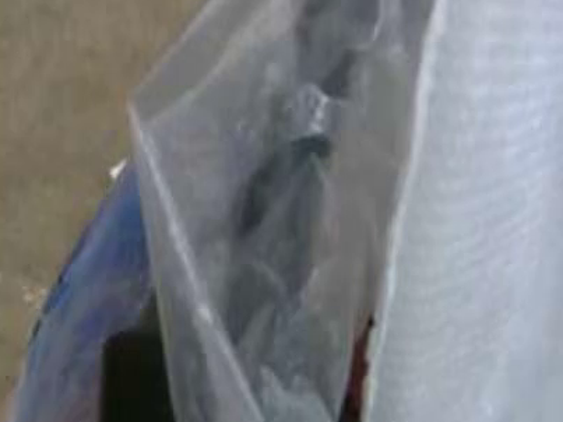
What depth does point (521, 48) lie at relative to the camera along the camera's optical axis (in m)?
0.123

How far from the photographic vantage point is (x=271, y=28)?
4.81 inches

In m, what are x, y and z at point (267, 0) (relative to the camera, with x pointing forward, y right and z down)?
(0.123, -0.003, -0.027)

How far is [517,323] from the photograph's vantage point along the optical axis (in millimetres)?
140

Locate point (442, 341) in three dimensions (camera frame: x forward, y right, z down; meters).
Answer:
(0.126, 0.027, 0.017)

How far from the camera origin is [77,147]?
0.573 meters

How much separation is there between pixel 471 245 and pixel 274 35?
1.68 inches

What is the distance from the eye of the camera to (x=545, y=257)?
140mm

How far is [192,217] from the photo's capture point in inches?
4.45

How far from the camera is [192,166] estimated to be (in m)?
0.115

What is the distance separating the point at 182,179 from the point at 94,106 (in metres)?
0.513

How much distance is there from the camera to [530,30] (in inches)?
4.85

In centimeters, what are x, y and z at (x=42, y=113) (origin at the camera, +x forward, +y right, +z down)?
(57.3, -20.5, -6.4)

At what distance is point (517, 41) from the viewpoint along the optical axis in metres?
0.123
